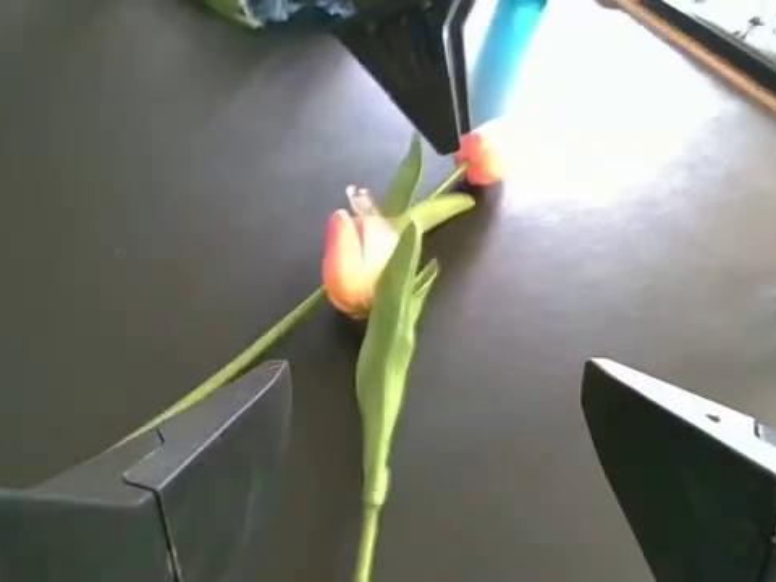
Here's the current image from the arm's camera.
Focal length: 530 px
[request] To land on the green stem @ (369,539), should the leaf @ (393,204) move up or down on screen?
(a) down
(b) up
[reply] a
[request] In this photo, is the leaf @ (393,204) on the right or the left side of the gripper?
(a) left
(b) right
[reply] a
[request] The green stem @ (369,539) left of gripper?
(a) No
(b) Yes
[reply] b
